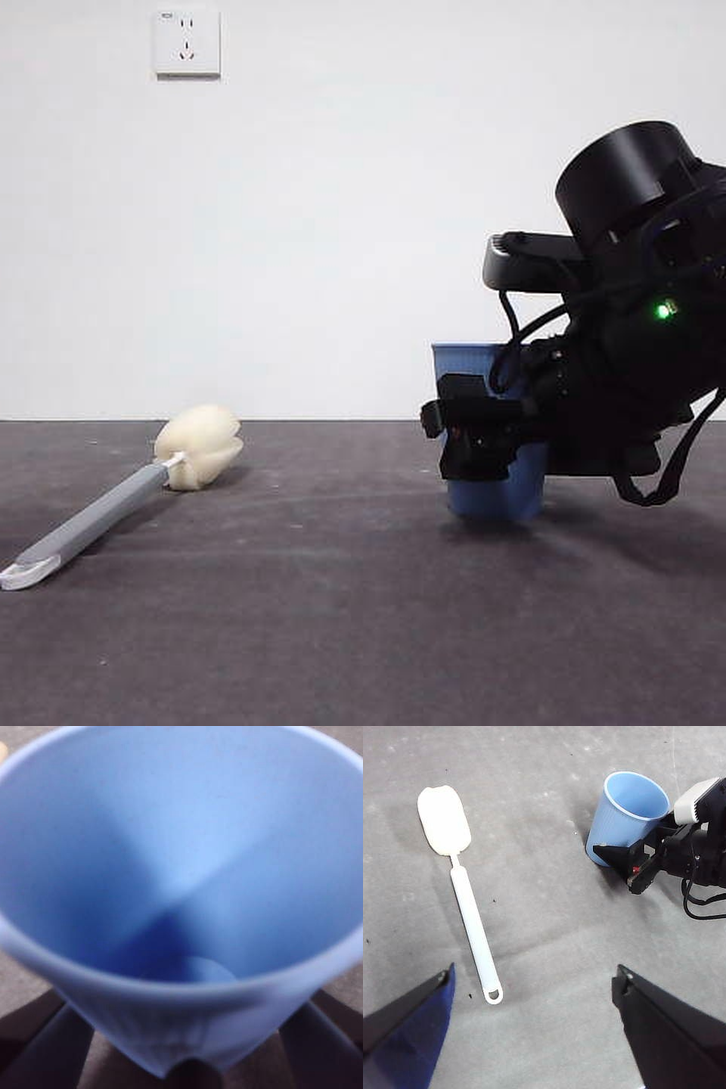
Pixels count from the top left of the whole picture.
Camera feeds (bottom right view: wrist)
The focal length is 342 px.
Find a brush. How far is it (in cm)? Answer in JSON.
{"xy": [466, 904], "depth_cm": 38.9}
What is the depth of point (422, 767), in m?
0.522
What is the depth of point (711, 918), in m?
0.477
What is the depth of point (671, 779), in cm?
63.7
